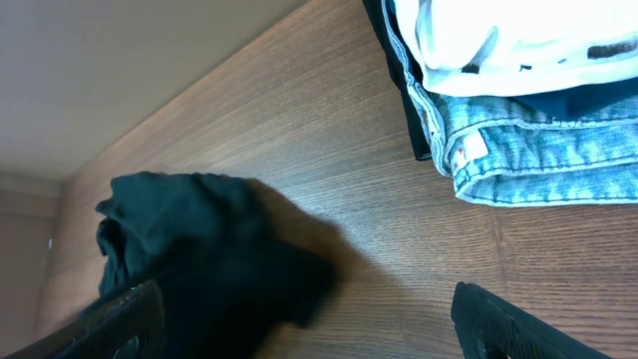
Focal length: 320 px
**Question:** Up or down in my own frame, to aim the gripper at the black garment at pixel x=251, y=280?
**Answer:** down

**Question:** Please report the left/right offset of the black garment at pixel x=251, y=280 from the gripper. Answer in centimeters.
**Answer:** left: 6.3 cm

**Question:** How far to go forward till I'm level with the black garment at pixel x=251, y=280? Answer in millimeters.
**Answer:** 170 mm

